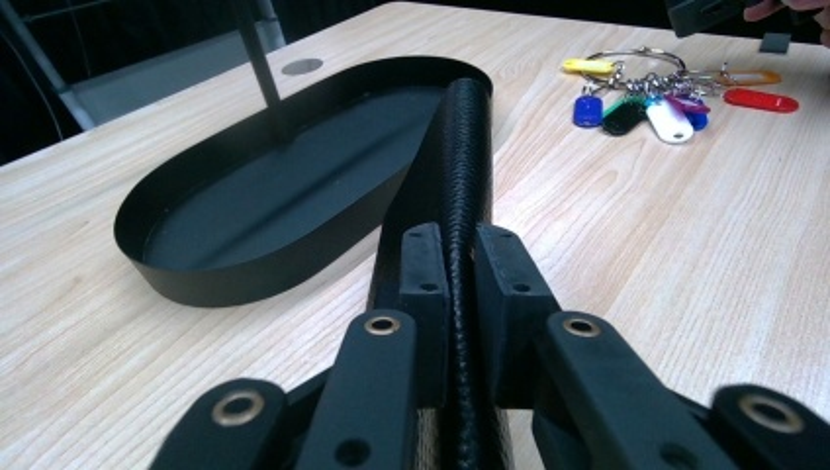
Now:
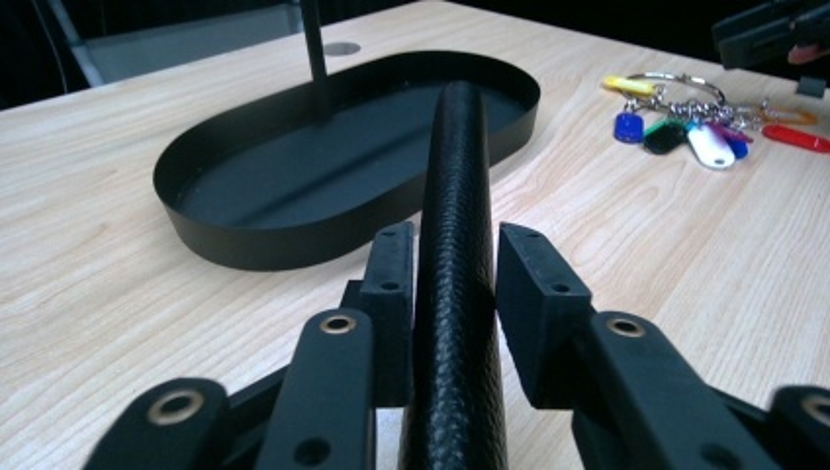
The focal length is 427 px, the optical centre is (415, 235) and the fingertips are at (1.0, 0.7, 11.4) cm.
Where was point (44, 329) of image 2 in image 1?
[21, 390]
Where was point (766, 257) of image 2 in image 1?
[724, 231]
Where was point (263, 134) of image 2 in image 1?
[226, 166]
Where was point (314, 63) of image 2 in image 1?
[265, 89]
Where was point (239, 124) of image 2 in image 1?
[201, 159]
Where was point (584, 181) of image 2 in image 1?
[542, 173]
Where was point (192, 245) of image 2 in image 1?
[160, 289]
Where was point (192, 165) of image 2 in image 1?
[158, 207]
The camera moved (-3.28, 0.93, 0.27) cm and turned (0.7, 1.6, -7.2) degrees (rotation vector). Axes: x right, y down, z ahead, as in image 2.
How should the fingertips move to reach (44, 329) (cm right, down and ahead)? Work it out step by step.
Match in image 1: (21, 390)
Lens distortion: small
Corrected for the turn = (21, 390) rotated by (-0.7, -1.6, 7.2) degrees = (-21, 347)
Disparity in x = -21 - 44 = -65 px
Pixels from centre = -21 - 415 = -436 px
Depth = (focal length * move right - pixels from centre * move ahead) / disparity = (427 * (-3.28) - (-436) * 0.27) / (-65) = (-1400.56 - (-117.72)) / (-65) = -1282.84 / (-65) = 19.7 cm
Right of the camera ≈ -17.4 cm
Down from the camera ≈ 4.4 cm
Offset = (right, down, depth) - fingertips = (-17.4, 4.4, 19.7) - (1.0, 0.7, 11.4) = (-18.4, 3.7, 8.3) cm
Between the fingers? no
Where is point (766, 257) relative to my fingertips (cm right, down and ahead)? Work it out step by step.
Match in image 1: (724, 231)
Lens distortion: small
Corrected for the turn = (724, 231) rotated by (-0.7, -1.6, 7.2) degrees = (704, 274)
Disparity in x = 704 - 766 = -62 px
Pixels from centre = 704 - 415 = 289 px
Depth = (focal length * move right - pixels from centre * move ahead) / disparity = (427 * (-3.28) - 289 * 0.27) / (-62) = (-1400.56 - 78.03) / (-62) = -1478.59 / (-62) = 23.8 cm
Right of the camera ≈ 19.8 cm
Down from the camera ≈ 1.2 cm
Offset = (right, down, depth) - fingertips = (19.8, 1.2, 23.8) - (1.0, 0.7, 11.4) = (18.8, 0.5, 12.4) cm
Between the fingers? no
